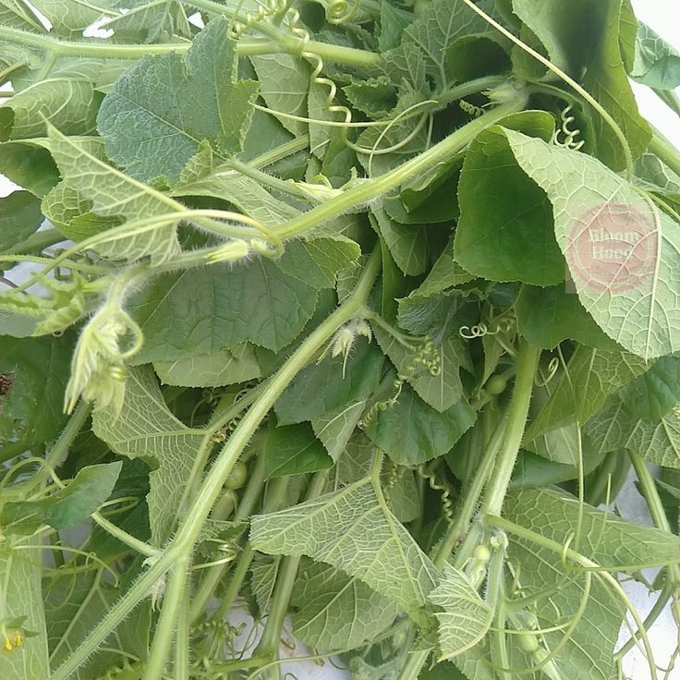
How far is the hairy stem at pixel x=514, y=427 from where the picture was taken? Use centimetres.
around 56.4 cm

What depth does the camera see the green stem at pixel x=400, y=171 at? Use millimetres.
around 490 mm

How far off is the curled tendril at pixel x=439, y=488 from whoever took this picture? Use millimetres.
around 616 mm

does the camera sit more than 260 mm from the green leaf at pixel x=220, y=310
yes

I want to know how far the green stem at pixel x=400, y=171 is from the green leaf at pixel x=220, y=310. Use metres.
around 0.115 m

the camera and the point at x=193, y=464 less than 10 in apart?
no

